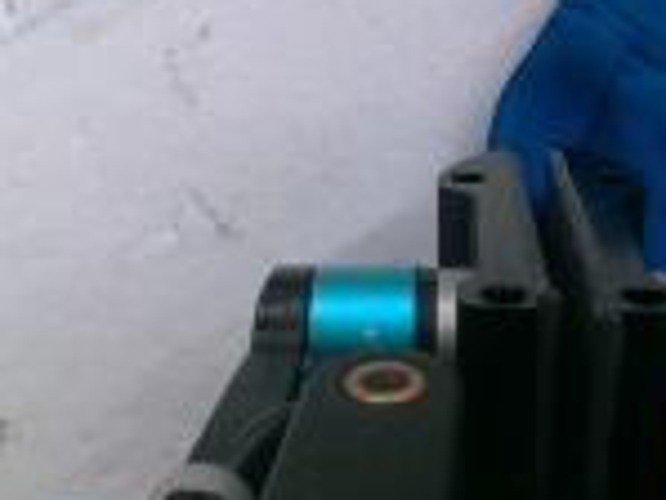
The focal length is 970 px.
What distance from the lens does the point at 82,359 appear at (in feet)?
0.37

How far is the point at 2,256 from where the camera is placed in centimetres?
11.7

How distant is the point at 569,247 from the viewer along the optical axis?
0.09 meters

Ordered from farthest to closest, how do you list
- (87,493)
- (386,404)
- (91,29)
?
1. (91,29)
2. (87,493)
3. (386,404)

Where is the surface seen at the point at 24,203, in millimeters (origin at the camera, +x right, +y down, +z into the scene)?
(-36, -6, 119)

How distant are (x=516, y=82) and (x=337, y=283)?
3.7cm

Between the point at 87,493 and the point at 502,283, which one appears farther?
the point at 87,493

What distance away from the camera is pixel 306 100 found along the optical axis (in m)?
0.12

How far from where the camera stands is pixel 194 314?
0.11 meters

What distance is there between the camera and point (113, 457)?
0.353 feet

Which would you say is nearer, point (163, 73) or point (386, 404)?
point (386, 404)

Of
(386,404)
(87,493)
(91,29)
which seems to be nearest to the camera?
(386,404)

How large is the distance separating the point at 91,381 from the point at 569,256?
56 millimetres

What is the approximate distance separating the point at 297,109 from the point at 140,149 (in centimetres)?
2.0

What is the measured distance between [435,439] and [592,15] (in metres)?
0.07

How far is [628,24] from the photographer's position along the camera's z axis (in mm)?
111

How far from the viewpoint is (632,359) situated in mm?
74

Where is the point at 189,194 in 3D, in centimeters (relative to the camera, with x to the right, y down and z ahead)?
(-1.7, -0.7, 11.9)

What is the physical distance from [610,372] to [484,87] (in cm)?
5.8

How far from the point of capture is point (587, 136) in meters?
0.11

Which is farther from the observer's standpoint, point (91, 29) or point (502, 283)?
point (91, 29)

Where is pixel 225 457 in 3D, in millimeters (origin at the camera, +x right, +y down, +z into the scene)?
(-8, 16, 75)
